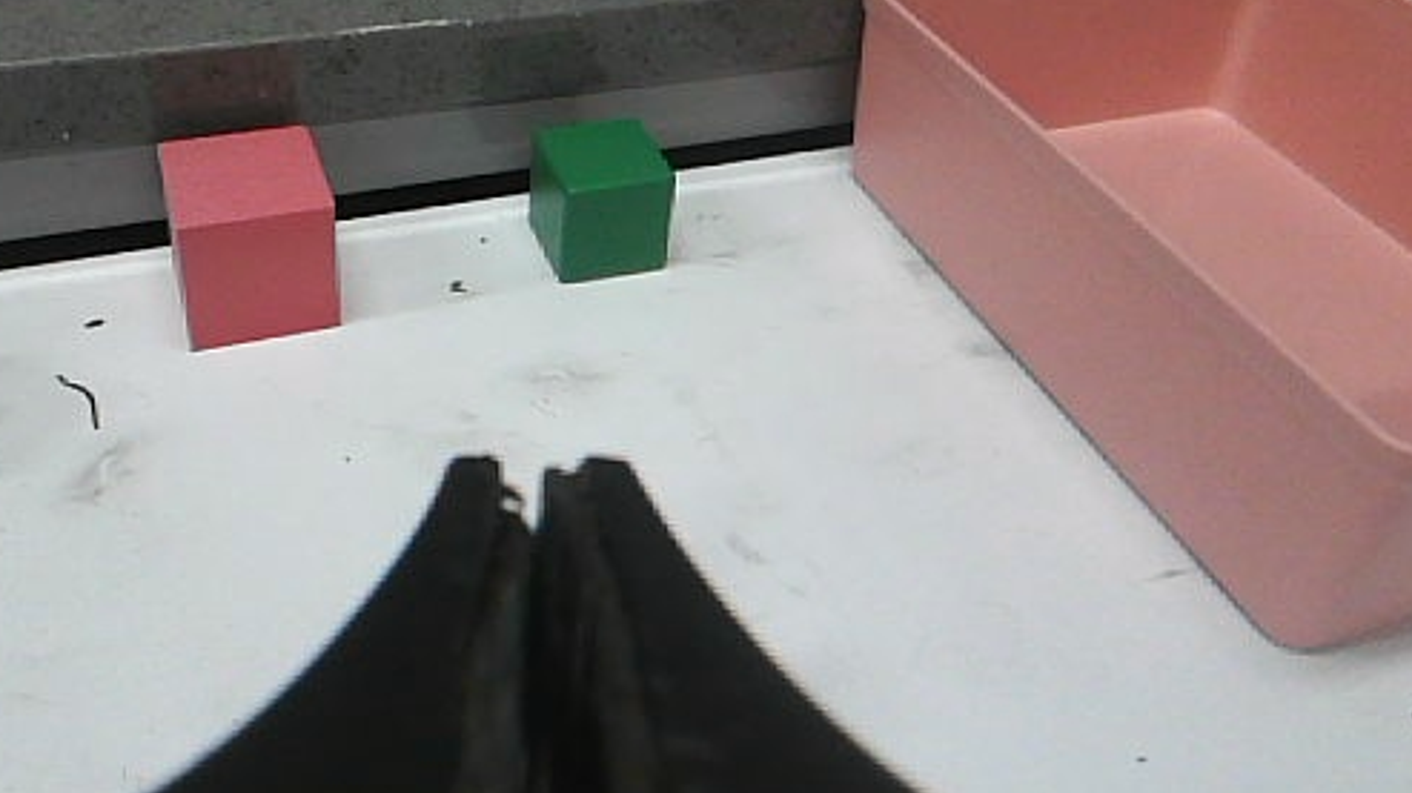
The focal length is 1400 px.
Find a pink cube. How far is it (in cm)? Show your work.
Location: (250, 201)
Edges: (239, 134), (271, 337)
Size in pixels = √((271 − 239)² + (337 − 134)²) = 206 px
Physical size ≈ 8.3 cm
Depth = focal length × physical size ÷ size in pixels = 1400 × 8.3 ÷ 206 = 56.4 cm
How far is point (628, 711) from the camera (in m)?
0.081
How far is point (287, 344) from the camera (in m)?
0.559
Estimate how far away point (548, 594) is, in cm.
11.1
